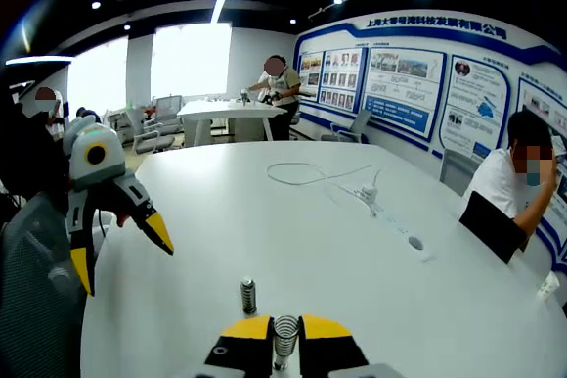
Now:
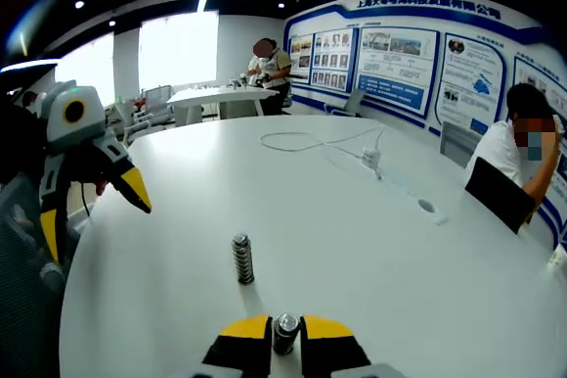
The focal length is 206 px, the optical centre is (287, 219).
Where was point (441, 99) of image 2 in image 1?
[445, 122]
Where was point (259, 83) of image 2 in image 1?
[269, 101]
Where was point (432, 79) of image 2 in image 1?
[437, 102]
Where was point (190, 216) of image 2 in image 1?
[202, 249]
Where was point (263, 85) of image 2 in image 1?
[272, 103]
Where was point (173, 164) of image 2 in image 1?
[184, 191]
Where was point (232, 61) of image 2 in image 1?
[242, 73]
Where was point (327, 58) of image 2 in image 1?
[335, 77]
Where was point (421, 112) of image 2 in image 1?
[426, 135]
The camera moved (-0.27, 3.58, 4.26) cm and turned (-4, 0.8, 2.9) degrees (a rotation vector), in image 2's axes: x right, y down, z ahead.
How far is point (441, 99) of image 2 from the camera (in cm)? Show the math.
Same point in image 1: (445, 122)
Lens distortion: too large to triangulate
Estimated depth ≈ 133.1 cm
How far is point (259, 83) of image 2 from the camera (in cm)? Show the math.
Same point in image 1: (269, 101)
Lens distortion: too large to triangulate
Estimated depth ≈ 220.3 cm
